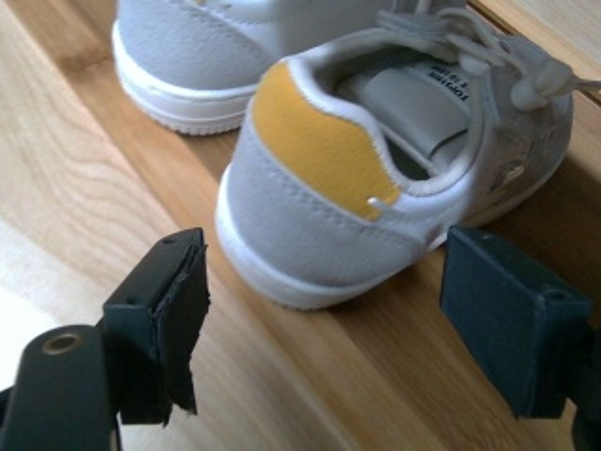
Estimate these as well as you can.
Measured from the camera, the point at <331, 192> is 4.1 in away.
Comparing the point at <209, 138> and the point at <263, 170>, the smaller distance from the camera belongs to the point at <263, 170>.
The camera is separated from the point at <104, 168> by 6.1 in.
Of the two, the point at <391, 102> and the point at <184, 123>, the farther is the point at <184, 123>.
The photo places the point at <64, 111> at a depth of 6.4 in.
